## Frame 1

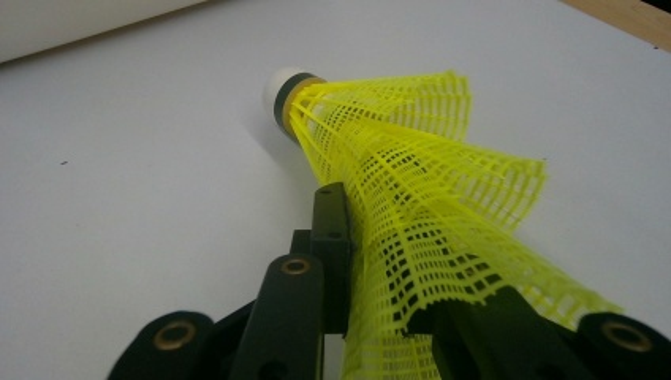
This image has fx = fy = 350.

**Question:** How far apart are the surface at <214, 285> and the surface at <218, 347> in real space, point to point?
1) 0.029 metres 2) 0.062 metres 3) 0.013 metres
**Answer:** 2)

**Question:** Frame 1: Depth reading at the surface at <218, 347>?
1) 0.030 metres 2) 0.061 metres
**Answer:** 2)

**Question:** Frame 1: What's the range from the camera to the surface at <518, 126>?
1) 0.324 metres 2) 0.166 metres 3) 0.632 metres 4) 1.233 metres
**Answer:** 2)

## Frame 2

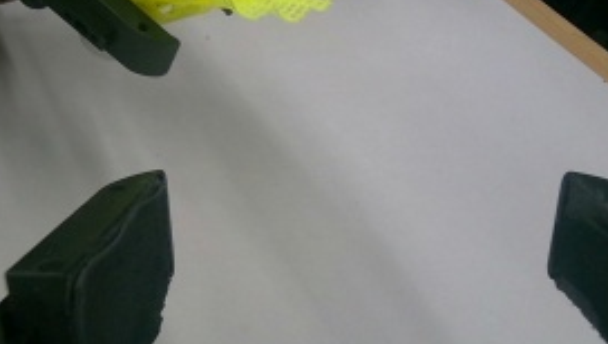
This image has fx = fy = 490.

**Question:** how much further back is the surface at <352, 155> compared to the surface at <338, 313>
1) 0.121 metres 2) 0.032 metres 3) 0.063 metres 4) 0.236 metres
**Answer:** 3)

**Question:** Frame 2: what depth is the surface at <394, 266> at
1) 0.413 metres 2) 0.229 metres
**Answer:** 2)

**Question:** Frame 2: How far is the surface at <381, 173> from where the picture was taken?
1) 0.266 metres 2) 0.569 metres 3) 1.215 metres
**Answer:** 1)

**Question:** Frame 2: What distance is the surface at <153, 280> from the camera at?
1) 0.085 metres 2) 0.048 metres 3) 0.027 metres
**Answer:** 1)

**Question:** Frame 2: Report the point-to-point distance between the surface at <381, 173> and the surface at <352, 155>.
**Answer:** 0.019 metres

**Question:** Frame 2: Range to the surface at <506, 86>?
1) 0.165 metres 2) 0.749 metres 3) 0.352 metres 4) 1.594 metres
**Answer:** 3)

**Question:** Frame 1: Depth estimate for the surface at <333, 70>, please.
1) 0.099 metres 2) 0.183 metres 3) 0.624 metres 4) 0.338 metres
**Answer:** 2)

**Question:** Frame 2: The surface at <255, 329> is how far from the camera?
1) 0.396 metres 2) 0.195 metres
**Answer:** 2)

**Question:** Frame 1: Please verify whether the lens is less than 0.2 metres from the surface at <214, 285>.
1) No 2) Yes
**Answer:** 2)

